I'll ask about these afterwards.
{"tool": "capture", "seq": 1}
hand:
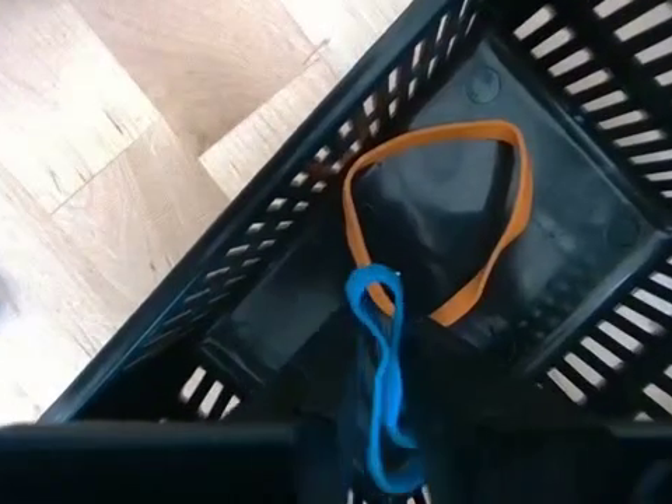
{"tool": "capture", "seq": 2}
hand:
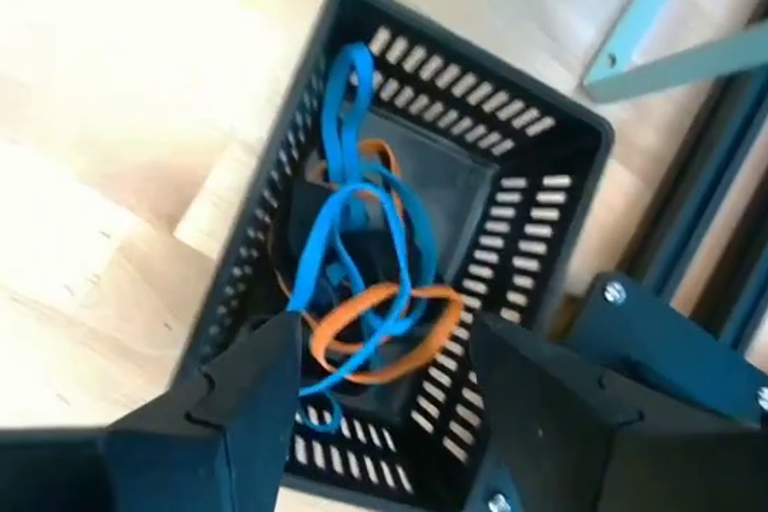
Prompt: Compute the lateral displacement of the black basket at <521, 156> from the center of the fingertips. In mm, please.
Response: It comes to 63mm to the right.

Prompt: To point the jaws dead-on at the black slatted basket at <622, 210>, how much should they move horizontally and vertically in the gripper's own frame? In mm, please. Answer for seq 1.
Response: Correction is 74mm to the right and 19mm up.

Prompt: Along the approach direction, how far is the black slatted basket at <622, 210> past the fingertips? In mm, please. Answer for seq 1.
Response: Close to 36mm.

